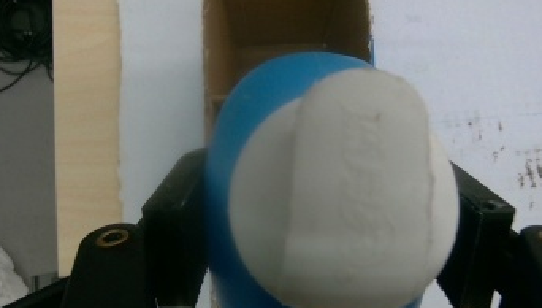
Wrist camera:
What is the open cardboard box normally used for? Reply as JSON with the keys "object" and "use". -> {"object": "cardboard box", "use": "holding or packing things"}
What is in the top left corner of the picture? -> It is a tangle of black cables.
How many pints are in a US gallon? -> 8 pints
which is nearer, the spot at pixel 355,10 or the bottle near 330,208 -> The bottle near 330,208.
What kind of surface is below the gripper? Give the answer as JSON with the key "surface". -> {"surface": "a white-covered tabletop with a bare light wood strip along the left"}
